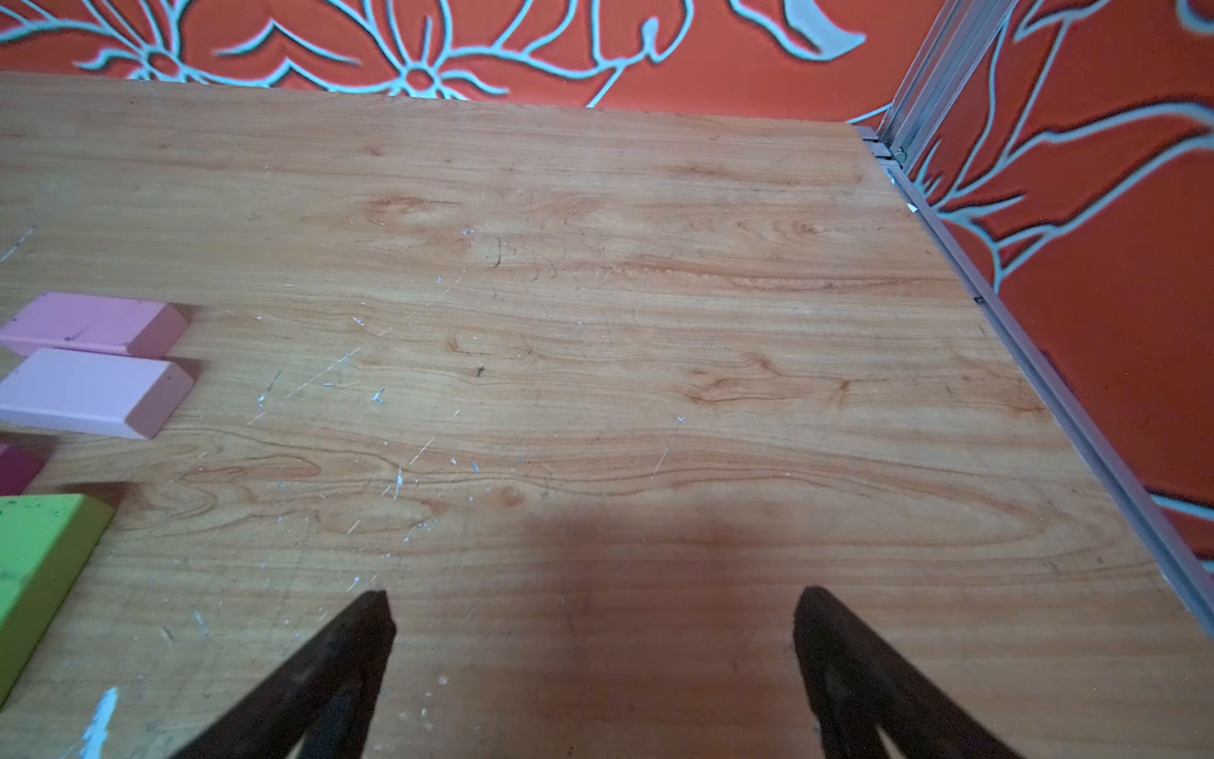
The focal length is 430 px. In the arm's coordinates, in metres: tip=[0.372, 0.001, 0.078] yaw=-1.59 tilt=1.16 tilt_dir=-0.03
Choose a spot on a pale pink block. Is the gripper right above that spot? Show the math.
Pale pink block: pixel (136, 404)
Spot straight below the gripper: (591, 661)
Gap right in the image ≈ -0.192 m
Gap up in the image ≈ 0.079 m
Image right, in the arm's axes = (cos(yaw), sin(yaw)) = (cos(-1.59), sin(-1.59)) = (-0.019, -1.000)
Image up, in the arm's axes = (-sin(yaw), cos(yaw)) = (1.000, -0.019)
Move = gap right * image right + gap up * image up = -0.192 * (-0.019, -1.000) + 0.079 * (1.000, -0.019) = (0.083, 0.190) m
Target = tip + move = (0.372, 0.001) + (0.083, 0.190) = (0.455, 0.191) m
Length of the move = sqrt(0.083^2 + 0.190^2) = 0.207 m
Lined up (within 0.02 m)? 0.207 >= 0.02, so no
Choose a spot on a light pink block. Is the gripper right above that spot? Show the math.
Light pink block: pixel (133, 317)
Spot straight below the gripper: (591, 661)
Gap right in the image ≈ -0.221 m
Gap up in the image ≈ 0.124 m
Image right, in the arm's axes = (cos(yaw), sin(yaw)) = (cos(-1.59), sin(-1.59)) = (-0.019, -1.000)
Image up, in the arm's axes = (-sin(yaw), cos(yaw)) = (1.000, -0.019)
Move = gap right * image right + gap up * image up = -0.221 * (-0.019, -1.000) + 0.124 * (1.000, -0.019) = (0.128, 0.219) m
Target = tip + move = (0.372, 0.001) + (0.128, 0.219) = (0.500, 0.220) m
Length of the move = sqrt(0.128^2 + 0.219^2) = 0.254 m
Lined up (within 0.02 m)? 0.254 >= 0.02, so no
